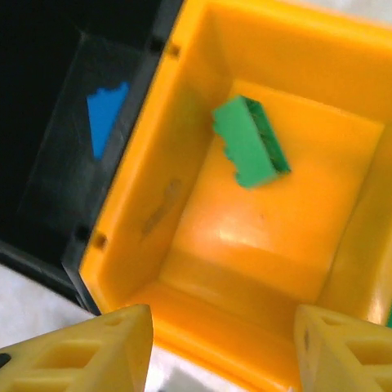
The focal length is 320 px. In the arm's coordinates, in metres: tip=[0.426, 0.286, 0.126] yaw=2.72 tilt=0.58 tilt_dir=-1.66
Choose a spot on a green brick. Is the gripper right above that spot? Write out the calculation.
Green brick: at (250, 140)
Where the gripper would land: (259, 272)
Error right in the image ≈ 0.000 m
Error up in the image ≈ 0.074 m
Image right, in the arm's axes = (cos(yaw), sin(yaw)) = (cos(2.72), sin(2.72)) = (-0.912, 0.409)
Image up, in the arm's axes = (-sin(yaw), cos(yaw)) = (-0.409, -0.912)
Move = error right · image right + error up · image up = 0.000 · (-0.912, 0.409) + 0.074 · (-0.409, -0.912) = (-0.030, -0.067) m
New position = tip + move = (0.426, 0.286) + (-0.030, -0.067) = (0.396, 0.219) m
Length of the move = √((-0.030)² + (-0.067)²) = 0.073 m
Lined up (within 0.02 m)? 0.073 ≥ 0.02, so no
